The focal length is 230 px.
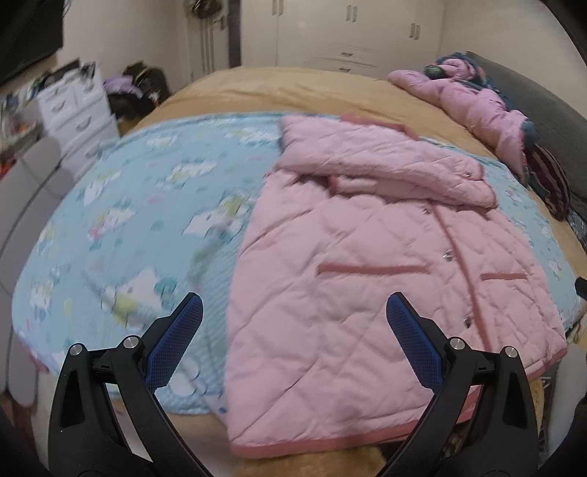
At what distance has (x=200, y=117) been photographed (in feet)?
1.83

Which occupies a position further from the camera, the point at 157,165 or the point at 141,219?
the point at 157,165

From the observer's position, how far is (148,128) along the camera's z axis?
20.42 inches

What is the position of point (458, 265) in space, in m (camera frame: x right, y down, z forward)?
(0.228, 0.043, 0.250)

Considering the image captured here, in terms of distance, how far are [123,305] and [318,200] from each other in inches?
11.44

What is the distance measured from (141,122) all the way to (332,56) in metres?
2.30

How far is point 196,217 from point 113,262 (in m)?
0.15

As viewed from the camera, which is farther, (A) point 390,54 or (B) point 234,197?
(A) point 390,54

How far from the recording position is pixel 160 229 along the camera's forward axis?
0.29 meters

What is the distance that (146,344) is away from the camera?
0.211 feet

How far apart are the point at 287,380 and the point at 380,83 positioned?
176.2 cm

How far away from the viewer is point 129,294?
8.32 inches

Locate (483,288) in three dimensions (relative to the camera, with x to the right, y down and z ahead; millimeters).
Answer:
(265, 76, 224)

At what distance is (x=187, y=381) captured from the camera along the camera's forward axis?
163 mm

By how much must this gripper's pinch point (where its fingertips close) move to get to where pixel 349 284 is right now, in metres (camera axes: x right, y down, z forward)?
(0.058, 0.017, 0.091)

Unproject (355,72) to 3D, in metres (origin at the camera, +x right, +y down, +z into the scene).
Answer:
(0.733, -1.894, 2.090)

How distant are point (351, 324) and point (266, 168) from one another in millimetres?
314

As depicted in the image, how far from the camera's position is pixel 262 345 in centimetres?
17.5

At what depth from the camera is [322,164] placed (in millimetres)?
334

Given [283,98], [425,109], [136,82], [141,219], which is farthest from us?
[136,82]

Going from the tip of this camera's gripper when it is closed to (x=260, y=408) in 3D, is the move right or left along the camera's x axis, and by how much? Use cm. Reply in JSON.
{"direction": "left", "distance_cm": 2.6}

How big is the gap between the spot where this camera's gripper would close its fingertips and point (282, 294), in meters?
0.08

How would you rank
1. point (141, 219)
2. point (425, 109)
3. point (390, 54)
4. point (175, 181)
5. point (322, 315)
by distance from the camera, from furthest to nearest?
point (390, 54) > point (425, 109) > point (175, 181) > point (141, 219) > point (322, 315)

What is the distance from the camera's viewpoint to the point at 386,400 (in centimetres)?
14.7

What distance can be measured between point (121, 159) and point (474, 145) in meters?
1.27

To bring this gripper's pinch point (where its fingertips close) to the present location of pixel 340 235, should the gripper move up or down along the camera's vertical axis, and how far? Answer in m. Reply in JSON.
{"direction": "up", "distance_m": 0.033}

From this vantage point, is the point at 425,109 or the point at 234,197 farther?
the point at 425,109
